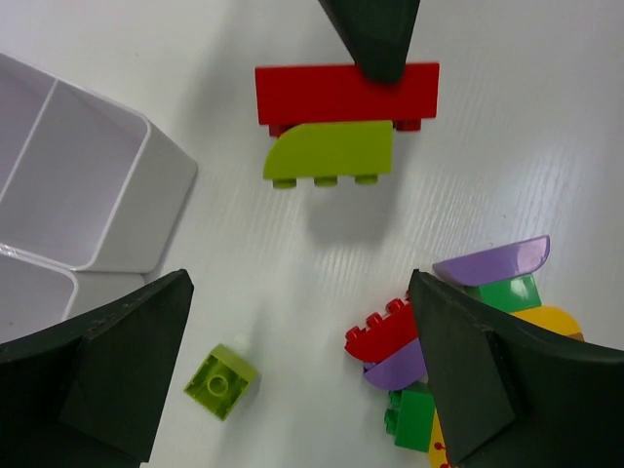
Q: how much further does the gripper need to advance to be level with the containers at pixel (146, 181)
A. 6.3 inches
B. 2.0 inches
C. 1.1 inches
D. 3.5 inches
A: D. 3.5 inches
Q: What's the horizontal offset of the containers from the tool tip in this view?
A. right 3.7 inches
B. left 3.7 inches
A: B. left 3.7 inches
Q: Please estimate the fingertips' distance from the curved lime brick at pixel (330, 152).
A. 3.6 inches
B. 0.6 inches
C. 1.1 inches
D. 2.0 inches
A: D. 2.0 inches
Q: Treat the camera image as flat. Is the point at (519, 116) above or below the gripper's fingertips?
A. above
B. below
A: A. above
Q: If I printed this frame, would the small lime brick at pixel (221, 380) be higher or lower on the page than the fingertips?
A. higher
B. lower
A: B. lower
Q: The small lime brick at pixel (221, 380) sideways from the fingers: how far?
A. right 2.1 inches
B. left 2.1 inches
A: B. left 2.1 inches
